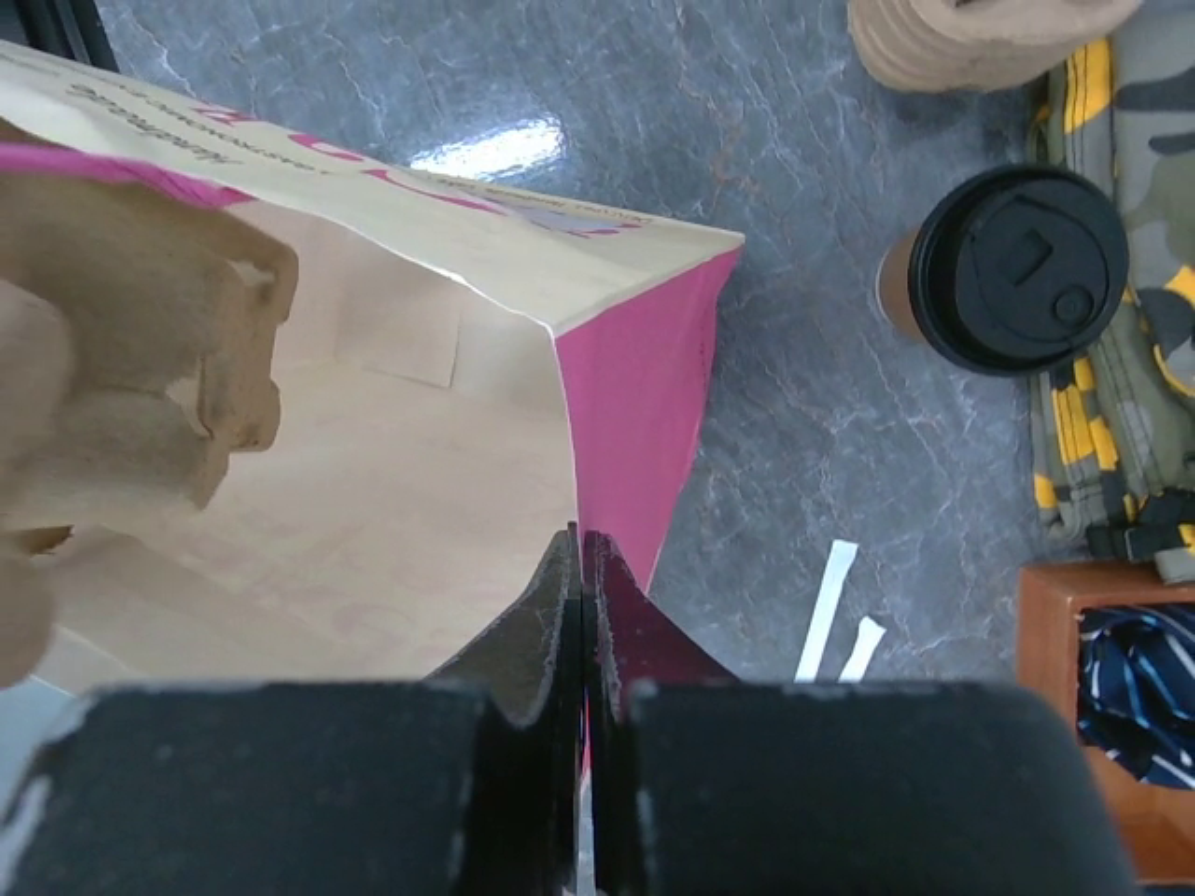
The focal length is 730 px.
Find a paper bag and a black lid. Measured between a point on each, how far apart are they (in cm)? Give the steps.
Paper bag: at (482, 363), depth ~ 28.2 cm
Black lid: at (1018, 269), depth ~ 29.8 cm
Difference in the image plane ~ 22.1 cm
Depth difference = 29.8 - 28.2 = 1.6 cm
Distance = sqrt(difference in the image plane**2 + depth difference**2) = sqrt(22.1**2 + 1.6**2) = 22.2 cm
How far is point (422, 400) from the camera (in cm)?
27.5
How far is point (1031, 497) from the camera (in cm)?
41.7
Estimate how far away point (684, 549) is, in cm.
42.8
